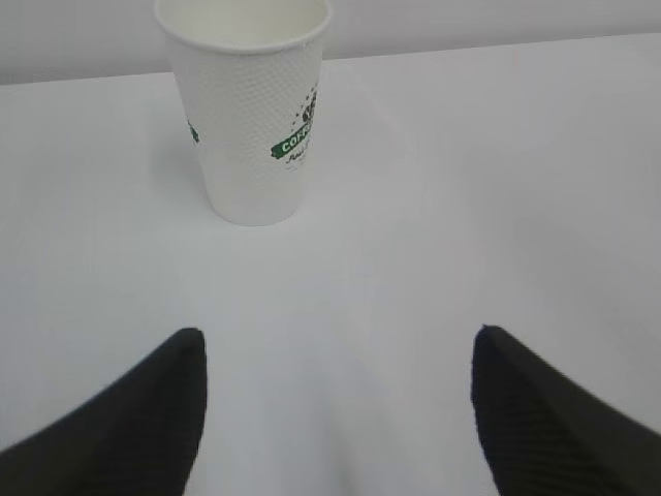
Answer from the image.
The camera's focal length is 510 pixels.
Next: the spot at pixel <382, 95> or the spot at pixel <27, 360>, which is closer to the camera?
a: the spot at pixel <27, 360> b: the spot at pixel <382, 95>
a
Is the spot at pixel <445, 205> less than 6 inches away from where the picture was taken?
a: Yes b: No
b
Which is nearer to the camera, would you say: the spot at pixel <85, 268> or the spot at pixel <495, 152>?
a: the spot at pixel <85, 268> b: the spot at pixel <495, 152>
a
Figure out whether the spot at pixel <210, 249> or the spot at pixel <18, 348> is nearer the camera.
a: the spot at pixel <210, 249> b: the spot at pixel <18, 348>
b
